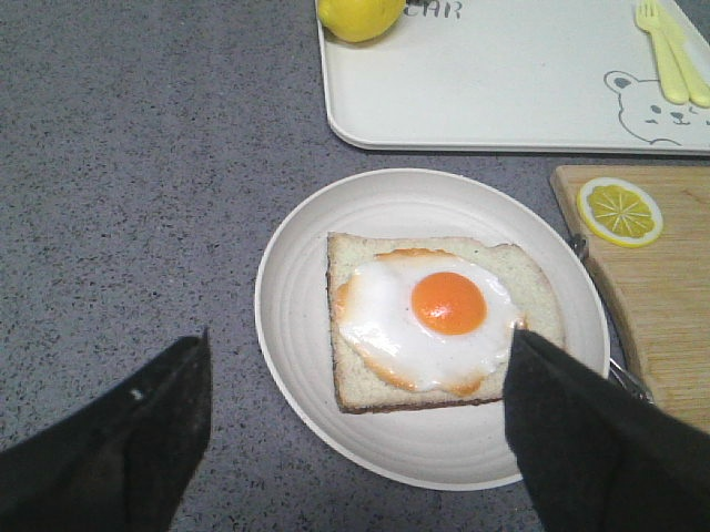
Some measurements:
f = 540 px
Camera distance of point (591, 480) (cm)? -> 8.1 cm
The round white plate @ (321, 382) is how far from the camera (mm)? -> 292 mm
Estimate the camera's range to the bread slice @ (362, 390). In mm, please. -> 280 mm
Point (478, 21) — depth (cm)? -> 52.7 cm
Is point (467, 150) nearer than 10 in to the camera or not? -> nope
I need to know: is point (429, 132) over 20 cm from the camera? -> yep
